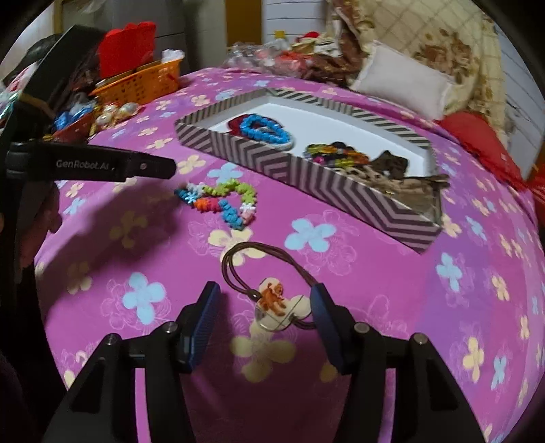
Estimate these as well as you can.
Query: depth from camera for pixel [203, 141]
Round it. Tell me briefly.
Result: Roughly 9 inches from the viewpoint.
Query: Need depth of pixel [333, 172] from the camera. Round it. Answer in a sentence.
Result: Its depth is about 6 inches.
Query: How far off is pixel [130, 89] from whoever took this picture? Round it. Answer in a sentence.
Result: It's roughly 16 inches from the lens.
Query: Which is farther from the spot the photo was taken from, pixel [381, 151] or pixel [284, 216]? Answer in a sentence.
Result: I think pixel [381, 151].
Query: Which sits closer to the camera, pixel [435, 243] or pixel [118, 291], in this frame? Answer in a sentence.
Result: It's pixel [118, 291].
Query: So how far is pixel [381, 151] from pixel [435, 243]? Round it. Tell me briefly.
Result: approx 6 inches
